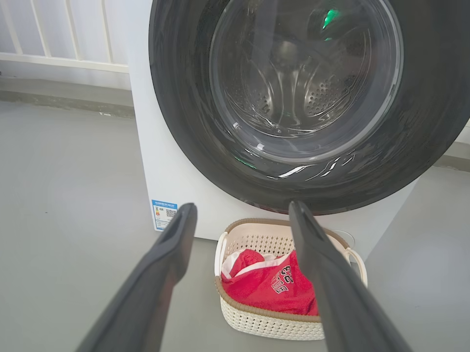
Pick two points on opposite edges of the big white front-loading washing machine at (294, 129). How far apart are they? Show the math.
True span: about 57.1 cm
Endpoints: (138, 129), (461, 129)
Apparent span = 461 - 138 = 323 px
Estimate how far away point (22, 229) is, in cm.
66.4
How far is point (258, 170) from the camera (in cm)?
49.0
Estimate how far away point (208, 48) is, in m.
0.421
